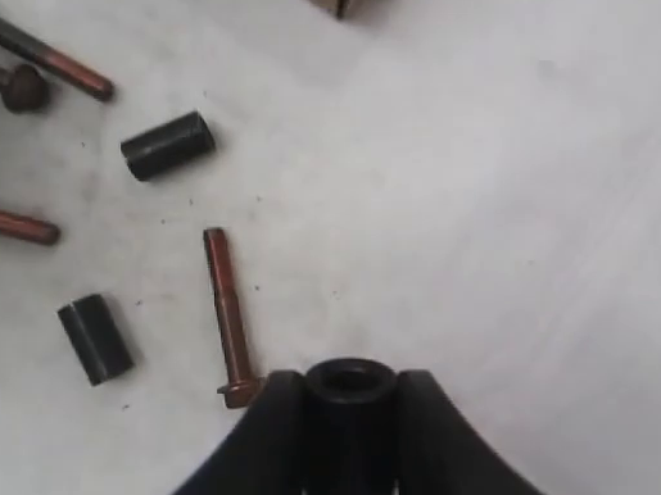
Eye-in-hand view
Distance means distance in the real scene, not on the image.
Please compute the straight-line distance between the point at (14, 123) and the point at (46, 158).
1.9 centimeters
Can you tell how far the point at (365, 96) is from the camera?
27.1 centimeters
Please give distance of the point at (410, 263) from the point at (334, 117).
7.1 centimeters
Tell me how far into the scene the point at (46, 158) sits, measured from the camera.
27.0 centimeters
please estimate depth for the point at (334, 117)
27.1 centimeters
Range to the point at (461, 78)?
27.1 centimeters
What's the camera depth reading for the point at (77, 117)?
27.0 centimeters
Does the point at (14, 123) fall at a range of less than 60 centimeters from the camera?
Yes
